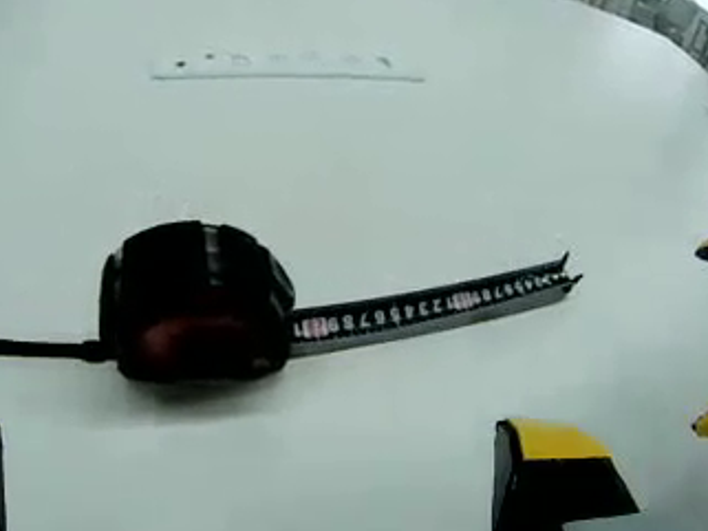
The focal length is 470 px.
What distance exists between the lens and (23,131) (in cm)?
29.7

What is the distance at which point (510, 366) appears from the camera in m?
0.28

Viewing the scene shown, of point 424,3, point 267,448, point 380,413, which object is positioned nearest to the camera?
point 267,448

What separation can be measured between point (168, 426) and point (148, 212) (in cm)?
14.5

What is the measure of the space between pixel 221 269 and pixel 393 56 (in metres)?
0.43

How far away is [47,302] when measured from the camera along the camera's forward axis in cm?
22.3

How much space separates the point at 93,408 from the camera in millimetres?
199

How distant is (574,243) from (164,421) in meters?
0.34

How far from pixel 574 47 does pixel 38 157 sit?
89.9cm

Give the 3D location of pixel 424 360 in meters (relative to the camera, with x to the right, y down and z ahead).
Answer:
(0.042, 0.056, 0.269)

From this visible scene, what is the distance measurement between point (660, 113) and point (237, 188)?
0.77 m

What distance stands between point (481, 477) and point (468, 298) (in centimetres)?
11.3

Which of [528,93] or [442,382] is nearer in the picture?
[442,382]

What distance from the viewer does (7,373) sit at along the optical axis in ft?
0.63

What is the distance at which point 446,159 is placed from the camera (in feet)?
1.31

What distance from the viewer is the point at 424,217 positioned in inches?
13.61

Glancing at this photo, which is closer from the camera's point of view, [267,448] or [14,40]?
[267,448]

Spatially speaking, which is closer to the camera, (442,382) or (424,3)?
(442,382)

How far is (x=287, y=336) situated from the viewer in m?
0.22

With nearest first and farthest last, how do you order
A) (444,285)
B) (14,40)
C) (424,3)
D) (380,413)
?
(380,413) < (444,285) < (14,40) < (424,3)

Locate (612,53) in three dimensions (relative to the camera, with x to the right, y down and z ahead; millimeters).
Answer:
(593, -428, 841)

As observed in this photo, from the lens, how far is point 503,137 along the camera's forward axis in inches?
17.82

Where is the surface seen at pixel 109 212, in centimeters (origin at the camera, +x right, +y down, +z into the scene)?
(-15.9, -3.2, 27.4)
